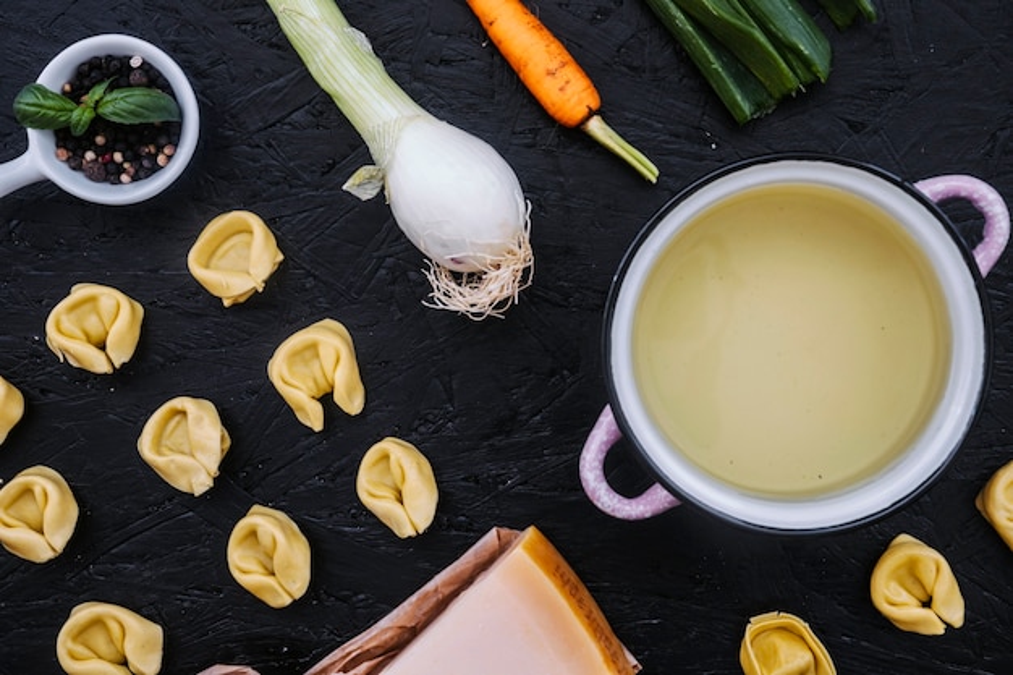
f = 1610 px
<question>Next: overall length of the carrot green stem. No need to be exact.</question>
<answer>It comes to about 4 cm.</answer>
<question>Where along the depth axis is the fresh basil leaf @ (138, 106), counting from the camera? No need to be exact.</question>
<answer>Roughly 64 cm.</answer>
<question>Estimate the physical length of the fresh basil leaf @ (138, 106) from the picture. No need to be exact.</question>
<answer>Probably 3 cm.</answer>
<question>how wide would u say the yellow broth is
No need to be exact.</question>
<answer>Looks like 12 cm.</answer>
